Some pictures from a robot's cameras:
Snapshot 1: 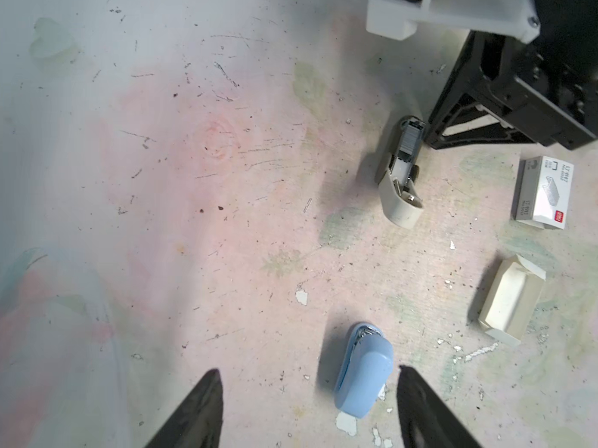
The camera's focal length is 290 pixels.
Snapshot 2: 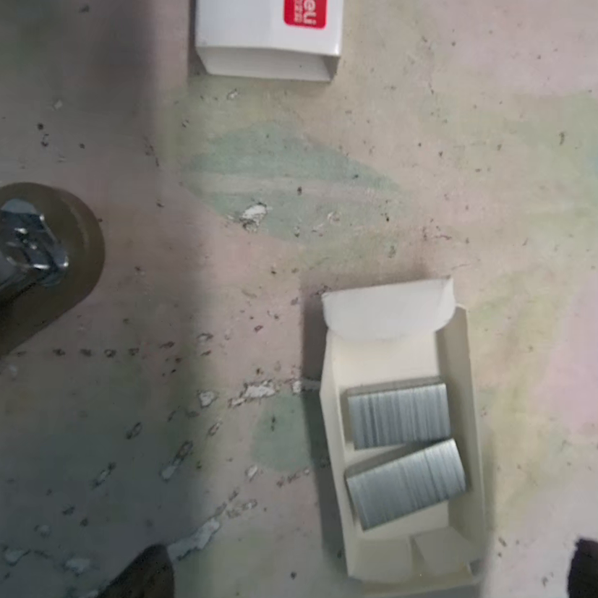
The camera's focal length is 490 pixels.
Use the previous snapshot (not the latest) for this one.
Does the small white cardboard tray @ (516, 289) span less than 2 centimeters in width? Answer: no
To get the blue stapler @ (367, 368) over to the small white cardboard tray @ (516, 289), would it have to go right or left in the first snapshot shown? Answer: right
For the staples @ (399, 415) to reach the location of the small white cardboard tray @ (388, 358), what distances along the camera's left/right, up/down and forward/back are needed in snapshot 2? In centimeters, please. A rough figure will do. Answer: left: 0 centimeters; up: 1 centimeter; forward: 0 centimeters
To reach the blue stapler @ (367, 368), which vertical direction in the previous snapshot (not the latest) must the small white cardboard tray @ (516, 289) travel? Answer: down
